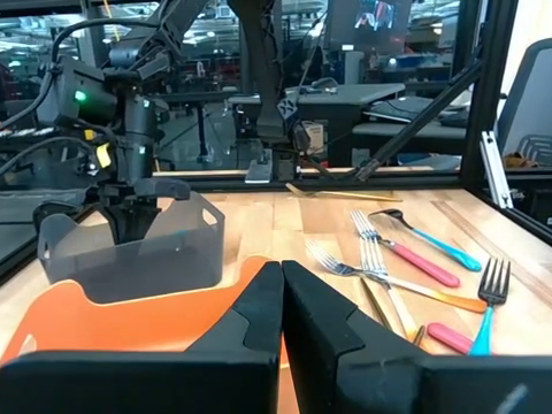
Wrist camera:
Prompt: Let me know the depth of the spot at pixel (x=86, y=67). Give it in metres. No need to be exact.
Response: 0.39 metres

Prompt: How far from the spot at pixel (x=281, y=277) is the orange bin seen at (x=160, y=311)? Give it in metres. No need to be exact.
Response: 0.27 metres

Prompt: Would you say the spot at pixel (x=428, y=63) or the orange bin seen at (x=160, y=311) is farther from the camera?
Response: the spot at pixel (x=428, y=63)

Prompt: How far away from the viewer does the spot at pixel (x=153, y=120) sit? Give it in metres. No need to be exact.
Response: 0.44 metres

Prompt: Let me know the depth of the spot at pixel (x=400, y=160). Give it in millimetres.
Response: 1054 millimetres

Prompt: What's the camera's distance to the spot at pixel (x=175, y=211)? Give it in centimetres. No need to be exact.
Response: 52 centimetres

